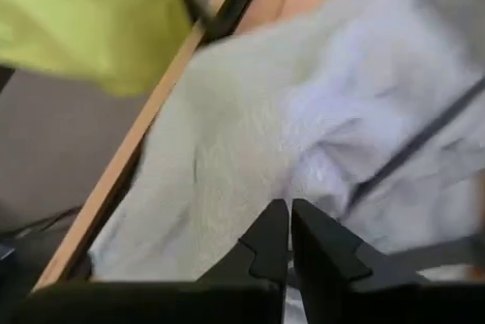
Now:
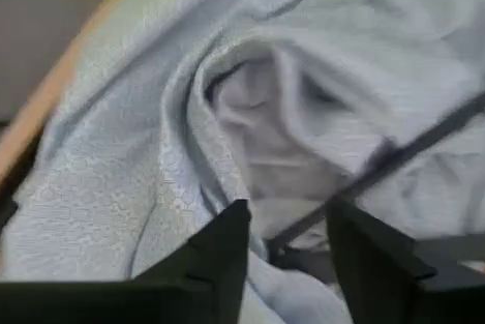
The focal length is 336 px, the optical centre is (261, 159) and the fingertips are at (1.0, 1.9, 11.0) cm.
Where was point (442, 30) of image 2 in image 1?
[378, 94]
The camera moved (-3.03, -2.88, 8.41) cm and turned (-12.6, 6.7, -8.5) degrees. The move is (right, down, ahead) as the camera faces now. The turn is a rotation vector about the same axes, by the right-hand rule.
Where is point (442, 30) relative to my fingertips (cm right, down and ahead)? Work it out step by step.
In image 1: (378, 94)
Lens distortion: small
Corrected for the turn = (378, 94) rotated by (12.6, -6.7, 8.5) degrees = (355, 33)
Disparity in x = 355 - 442 = -87 px
Pixels from centre = 355 - 261 = 94 px
Depth = (focal length × move right - pixels from centre × move ahead) / disparity = (336 × (-3.03) - 94 × 8.41) / (-87) = (-1018.08 - 790.54) / (-87) = -1808.62 / (-87) = 20.8 cm
Right of the camera = (x - centre x) × depth / focal length = (442 - 261) × 20.8 / 336 = 11.2 cm
Down from the camera = (y - centre y) × depth / focal length = (30 - 159) × 20.8 / 336 = -8.0 cm
From the fingertips = (right, down, depth) - fingertips = (11.2, -8.0, 20.8) - (1.0, 1.9, 11.0) = (10.2, -9.9, 9.8) cm
Would closing now pinch that exact spot? no
